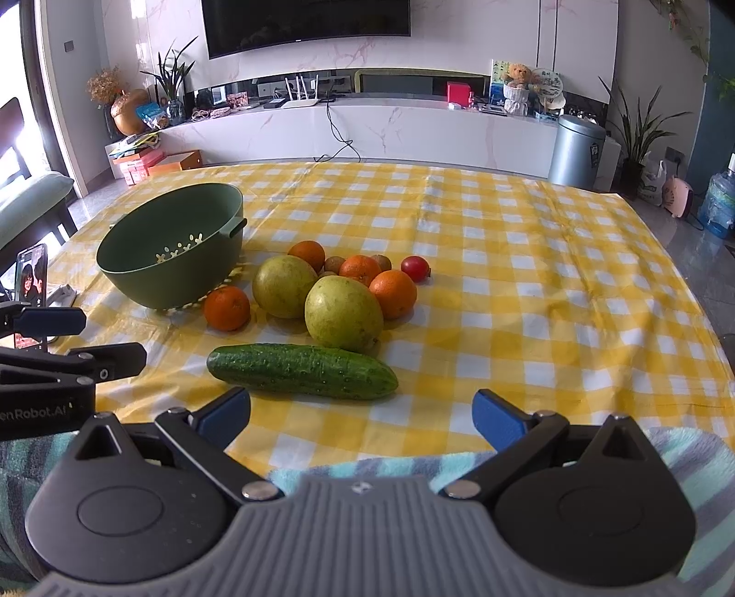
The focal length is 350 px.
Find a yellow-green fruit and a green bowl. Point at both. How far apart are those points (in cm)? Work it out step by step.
Yellow-green fruit: pixel (284, 280), depth: about 30.0 cm
Green bowl: pixel (156, 270), depth: about 28.4 cm
Gap in the image plane: about 12.7 cm
Depth gap = 30.0 - 28.4 = 1.6 cm
Distance = sqrt(gap in the image plane^2 + depth gap^2) = sqrt(12.7^2 + 1.6^2) = 12.8 cm
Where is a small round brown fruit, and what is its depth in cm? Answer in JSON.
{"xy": [333, 264], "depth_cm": 36.2}
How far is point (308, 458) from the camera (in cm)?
23.2
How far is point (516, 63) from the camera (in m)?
1.364
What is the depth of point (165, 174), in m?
0.705
